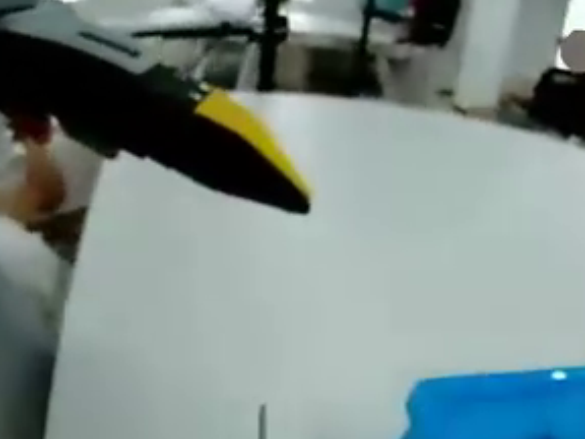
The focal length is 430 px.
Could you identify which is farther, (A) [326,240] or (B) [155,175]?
(B) [155,175]

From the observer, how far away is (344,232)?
0.341 meters

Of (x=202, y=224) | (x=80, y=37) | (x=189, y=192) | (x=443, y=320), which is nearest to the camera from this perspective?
(x=80, y=37)

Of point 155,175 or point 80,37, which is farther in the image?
point 155,175

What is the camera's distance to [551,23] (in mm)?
3075

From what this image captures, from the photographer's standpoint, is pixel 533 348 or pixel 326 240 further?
pixel 326 240

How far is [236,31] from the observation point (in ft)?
2.213

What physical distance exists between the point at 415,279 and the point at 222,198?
0.561 ft

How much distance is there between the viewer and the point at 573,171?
0.671 meters

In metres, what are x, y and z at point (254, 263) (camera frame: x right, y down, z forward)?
(-0.025, 0.029, 0.289)

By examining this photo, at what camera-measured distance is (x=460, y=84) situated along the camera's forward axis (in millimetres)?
3837

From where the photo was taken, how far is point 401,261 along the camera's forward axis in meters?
0.318

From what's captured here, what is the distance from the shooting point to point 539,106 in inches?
77.54

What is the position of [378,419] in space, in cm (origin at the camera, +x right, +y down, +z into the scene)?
(4.4, 9.8, 19.4)

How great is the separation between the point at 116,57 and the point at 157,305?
158 millimetres

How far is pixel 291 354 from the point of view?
0.224 m

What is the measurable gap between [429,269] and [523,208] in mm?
228

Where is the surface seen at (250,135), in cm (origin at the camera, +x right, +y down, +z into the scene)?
(-1.3, -2.7, 13.5)

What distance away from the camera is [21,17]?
0.118 meters

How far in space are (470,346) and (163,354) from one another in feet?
0.611

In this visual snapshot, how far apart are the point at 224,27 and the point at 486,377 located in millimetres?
658

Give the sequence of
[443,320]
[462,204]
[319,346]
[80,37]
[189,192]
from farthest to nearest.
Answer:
[462,204]
[189,192]
[443,320]
[319,346]
[80,37]

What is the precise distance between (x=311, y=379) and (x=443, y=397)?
81 mm
